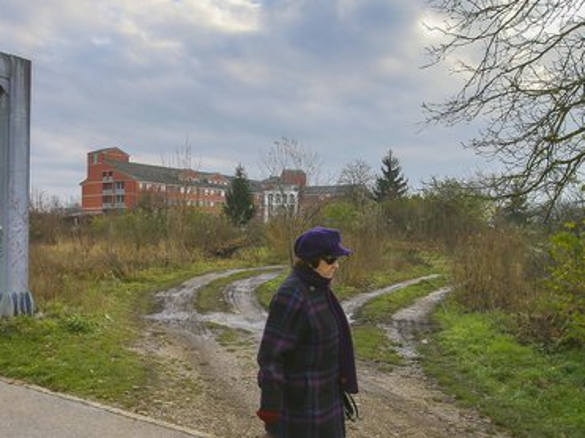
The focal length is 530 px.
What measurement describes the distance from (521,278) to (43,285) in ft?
35.7

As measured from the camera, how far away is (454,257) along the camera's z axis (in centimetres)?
1697

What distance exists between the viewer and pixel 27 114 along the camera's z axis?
26.9ft

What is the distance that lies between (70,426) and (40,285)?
764cm

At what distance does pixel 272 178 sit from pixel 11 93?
1317cm

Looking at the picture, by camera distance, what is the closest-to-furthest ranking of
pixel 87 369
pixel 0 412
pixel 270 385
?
pixel 270 385 < pixel 0 412 < pixel 87 369

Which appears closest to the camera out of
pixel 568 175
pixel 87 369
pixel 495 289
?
pixel 87 369

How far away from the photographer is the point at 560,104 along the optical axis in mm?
7448

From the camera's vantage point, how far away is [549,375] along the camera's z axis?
22.2 ft

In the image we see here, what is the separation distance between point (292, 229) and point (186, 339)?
11.8 metres

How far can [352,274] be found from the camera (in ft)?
57.6

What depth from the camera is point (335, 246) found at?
297 cm

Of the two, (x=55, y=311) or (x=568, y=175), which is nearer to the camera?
(x=568, y=175)

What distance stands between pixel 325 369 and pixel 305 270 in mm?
574

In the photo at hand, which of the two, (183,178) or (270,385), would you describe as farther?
(183,178)

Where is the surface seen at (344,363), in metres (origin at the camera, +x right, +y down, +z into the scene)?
(0.30, 0.86, 3.15)

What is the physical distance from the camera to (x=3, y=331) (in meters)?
7.48

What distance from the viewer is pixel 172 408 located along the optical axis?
5110 millimetres

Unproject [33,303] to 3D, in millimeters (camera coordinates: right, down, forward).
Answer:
(-4251, 1387, 8371)

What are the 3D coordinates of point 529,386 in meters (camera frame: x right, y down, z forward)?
(2.76, 1.98, 6.38)

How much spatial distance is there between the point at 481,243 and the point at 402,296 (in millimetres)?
2616

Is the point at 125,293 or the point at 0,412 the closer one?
the point at 0,412

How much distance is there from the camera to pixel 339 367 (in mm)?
3136
